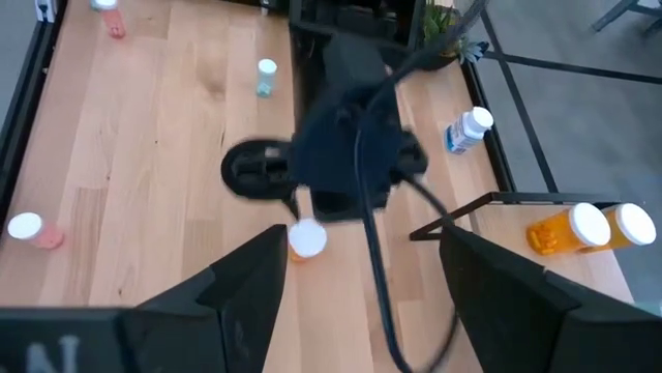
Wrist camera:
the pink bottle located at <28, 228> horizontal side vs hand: left
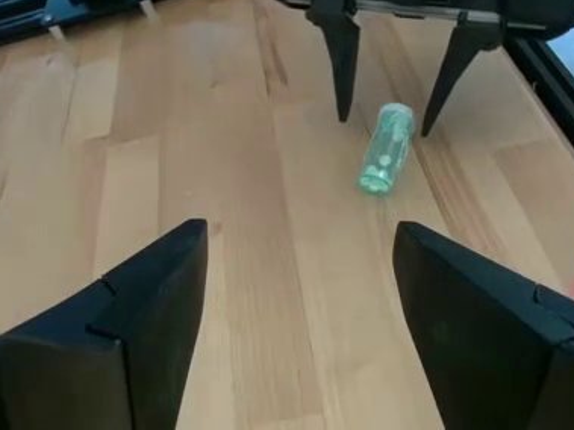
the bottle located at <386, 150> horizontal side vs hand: right
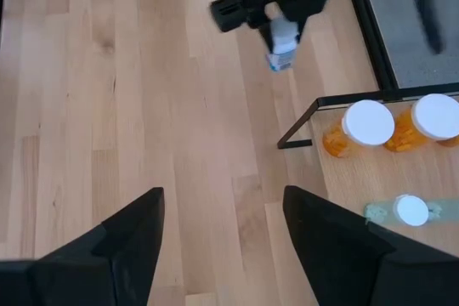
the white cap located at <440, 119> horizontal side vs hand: right
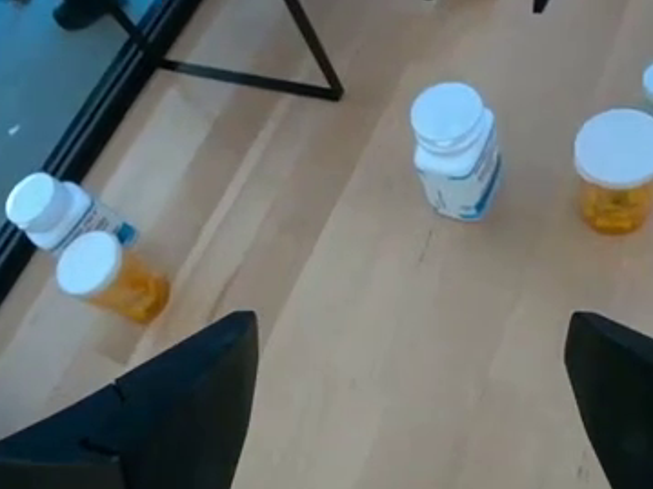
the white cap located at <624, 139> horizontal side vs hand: right
